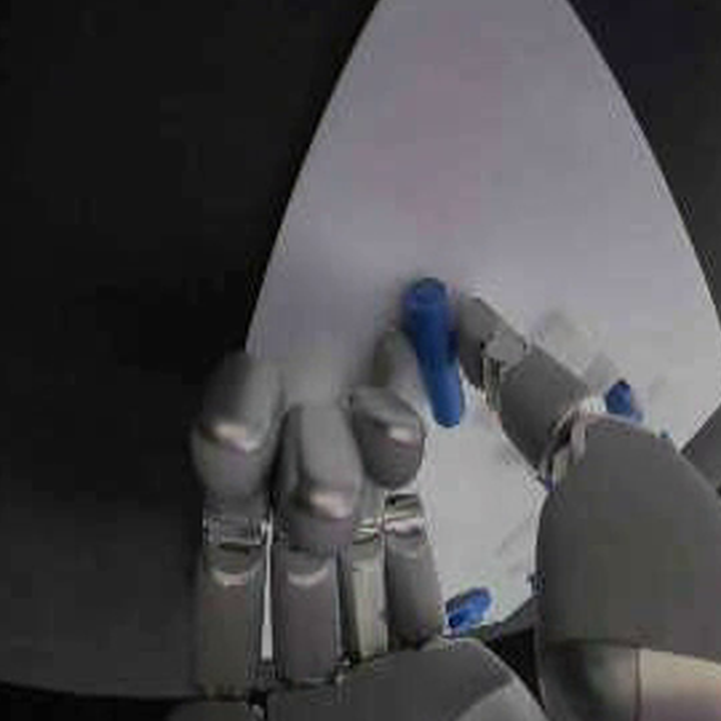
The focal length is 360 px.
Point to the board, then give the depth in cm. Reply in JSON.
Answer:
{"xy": [487, 148], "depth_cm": 9.8}

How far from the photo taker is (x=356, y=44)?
83 millimetres

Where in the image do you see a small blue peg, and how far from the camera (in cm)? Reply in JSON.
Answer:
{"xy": [436, 351], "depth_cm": 12.0}

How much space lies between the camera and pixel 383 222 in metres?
0.106

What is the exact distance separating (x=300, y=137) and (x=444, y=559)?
0.232 m

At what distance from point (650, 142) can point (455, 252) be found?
0.087m

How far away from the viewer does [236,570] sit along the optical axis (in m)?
0.080

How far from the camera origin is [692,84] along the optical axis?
85mm

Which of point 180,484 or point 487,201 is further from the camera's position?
point 180,484

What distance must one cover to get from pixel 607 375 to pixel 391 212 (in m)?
0.142

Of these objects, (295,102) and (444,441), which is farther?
(444,441)

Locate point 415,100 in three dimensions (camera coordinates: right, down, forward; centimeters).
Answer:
(1.2, -5.7, 8.9)

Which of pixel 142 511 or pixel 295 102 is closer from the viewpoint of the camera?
pixel 295 102

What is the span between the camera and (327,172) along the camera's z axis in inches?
3.79

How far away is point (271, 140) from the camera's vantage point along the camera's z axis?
9.3 cm

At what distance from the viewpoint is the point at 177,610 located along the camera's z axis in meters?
0.207

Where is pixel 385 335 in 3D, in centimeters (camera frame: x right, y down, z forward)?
(0.9, -0.7, 12.8)

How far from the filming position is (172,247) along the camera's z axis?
102 mm

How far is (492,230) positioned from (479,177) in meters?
0.017
